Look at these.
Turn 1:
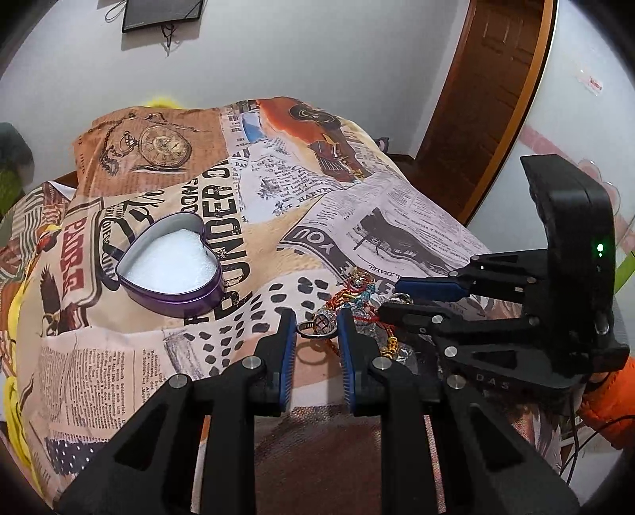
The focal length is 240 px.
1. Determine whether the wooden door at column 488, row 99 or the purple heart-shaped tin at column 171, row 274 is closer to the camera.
The purple heart-shaped tin
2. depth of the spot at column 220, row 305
199 mm
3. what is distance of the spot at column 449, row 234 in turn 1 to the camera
318 mm
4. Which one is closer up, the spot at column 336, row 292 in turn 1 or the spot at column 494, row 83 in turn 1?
The spot at column 336, row 292 in turn 1
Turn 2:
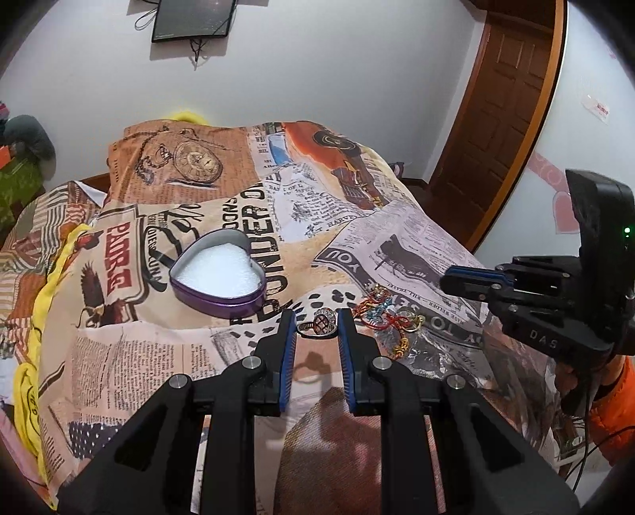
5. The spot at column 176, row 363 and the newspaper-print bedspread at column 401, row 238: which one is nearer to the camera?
The spot at column 176, row 363
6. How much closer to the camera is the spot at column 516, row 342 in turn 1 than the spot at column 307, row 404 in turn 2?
49 mm
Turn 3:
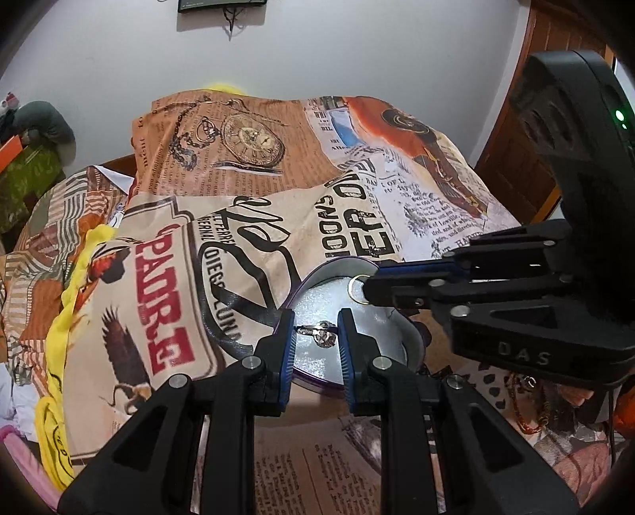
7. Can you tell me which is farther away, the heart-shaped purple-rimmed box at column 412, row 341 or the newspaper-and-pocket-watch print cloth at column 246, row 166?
The newspaper-and-pocket-watch print cloth
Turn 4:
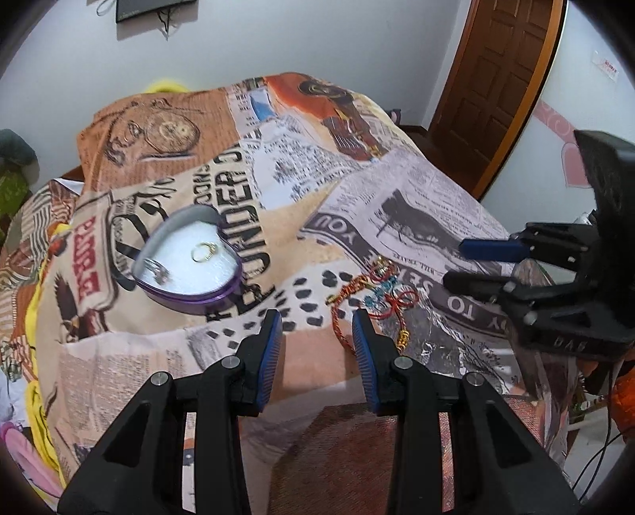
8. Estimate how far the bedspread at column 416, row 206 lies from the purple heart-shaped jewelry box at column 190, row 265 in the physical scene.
266 mm
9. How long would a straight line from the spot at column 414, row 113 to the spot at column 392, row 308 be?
2218 mm
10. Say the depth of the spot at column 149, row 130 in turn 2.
427 mm
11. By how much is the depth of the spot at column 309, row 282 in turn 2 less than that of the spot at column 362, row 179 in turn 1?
147 mm
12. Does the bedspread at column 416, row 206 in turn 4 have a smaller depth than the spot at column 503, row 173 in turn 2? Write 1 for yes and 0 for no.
1
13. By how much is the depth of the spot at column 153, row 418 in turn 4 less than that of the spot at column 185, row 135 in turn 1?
433 mm
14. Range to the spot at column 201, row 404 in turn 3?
62 mm
